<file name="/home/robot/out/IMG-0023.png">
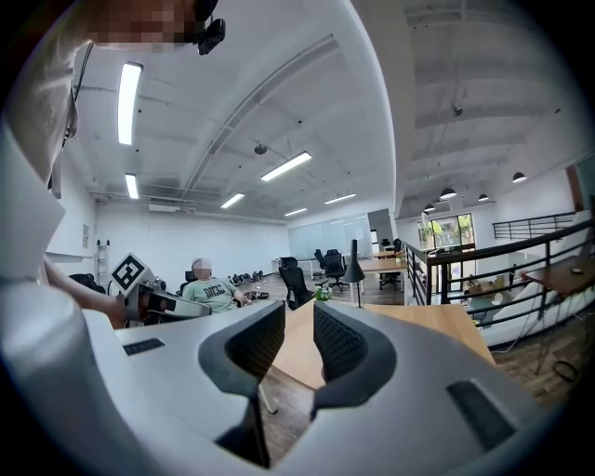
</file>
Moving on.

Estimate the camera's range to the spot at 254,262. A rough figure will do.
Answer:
5.9 m.
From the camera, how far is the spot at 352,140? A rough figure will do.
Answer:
2.9 m.
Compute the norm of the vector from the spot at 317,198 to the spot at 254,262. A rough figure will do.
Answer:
4.1 m.
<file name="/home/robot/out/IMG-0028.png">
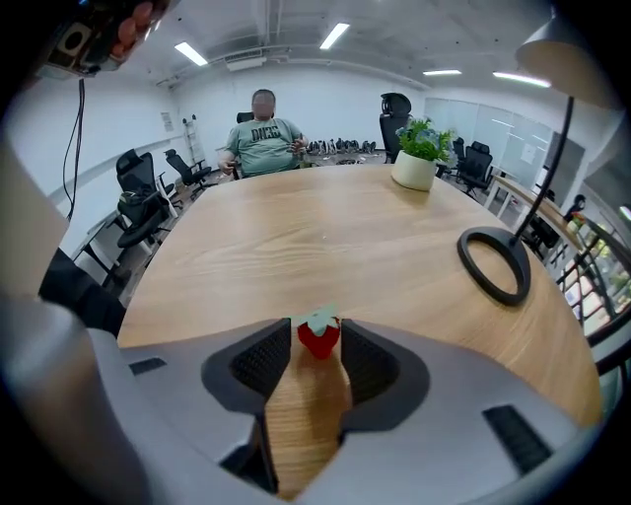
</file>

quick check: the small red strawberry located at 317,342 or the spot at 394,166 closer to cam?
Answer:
The small red strawberry located at 317,342.
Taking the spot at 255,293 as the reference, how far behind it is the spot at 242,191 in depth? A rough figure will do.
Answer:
0.2 m.
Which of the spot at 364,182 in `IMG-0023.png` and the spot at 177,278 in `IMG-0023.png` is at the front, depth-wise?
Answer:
The spot at 177,278 in `IMG-0023.png`.
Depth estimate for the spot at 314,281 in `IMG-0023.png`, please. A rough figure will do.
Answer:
4.8 m.
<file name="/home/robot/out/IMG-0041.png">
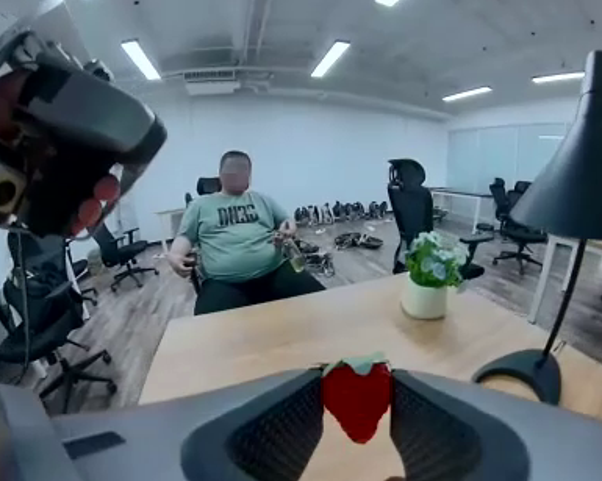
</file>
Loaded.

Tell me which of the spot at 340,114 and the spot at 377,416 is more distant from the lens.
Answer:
The spot at 340,114.
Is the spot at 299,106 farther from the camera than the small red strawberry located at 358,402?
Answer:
Yes.
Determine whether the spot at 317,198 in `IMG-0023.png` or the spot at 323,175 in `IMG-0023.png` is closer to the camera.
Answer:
The spot at 323,175 in `IMG-0023.png`.
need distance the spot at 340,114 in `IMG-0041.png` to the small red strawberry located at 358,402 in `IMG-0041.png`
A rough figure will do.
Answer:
5.8 m.
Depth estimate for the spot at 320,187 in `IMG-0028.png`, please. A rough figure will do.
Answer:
0.3 m.
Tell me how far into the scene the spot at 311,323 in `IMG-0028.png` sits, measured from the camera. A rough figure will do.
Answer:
0.1 m.
